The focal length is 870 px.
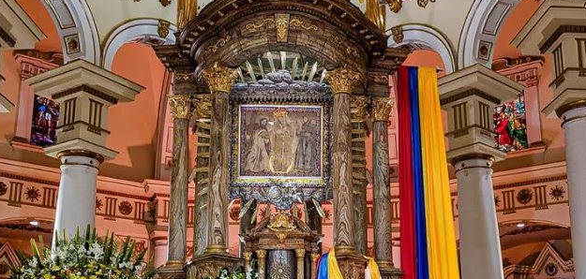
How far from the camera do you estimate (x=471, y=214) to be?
43.9 ft

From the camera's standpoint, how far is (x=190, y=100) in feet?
37.5

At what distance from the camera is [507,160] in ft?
62.9

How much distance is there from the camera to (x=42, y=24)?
61.7 ft

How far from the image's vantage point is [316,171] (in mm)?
10798

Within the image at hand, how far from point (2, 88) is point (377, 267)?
11.4m

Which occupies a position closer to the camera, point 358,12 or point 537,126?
point 358,12

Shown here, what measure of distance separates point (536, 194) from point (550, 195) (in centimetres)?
30

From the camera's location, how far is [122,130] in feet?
63.0

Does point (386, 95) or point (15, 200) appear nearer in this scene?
point (386, 95)

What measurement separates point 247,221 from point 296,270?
1899mm

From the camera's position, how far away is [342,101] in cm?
1059

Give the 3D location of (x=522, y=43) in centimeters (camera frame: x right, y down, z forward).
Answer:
(324, -136, 1231)

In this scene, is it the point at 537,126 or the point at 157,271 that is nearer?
the point at 157,271

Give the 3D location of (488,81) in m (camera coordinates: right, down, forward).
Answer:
(3.05, -0.90, 13.61)

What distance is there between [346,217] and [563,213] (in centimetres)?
942

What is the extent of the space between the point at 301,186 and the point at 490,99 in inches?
176

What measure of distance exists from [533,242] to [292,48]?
12.2 m

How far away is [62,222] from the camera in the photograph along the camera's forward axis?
12.6m

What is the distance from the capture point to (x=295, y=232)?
33.3 feet

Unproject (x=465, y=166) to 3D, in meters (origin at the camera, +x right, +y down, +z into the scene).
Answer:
(2.72, 0.42, 13.68)
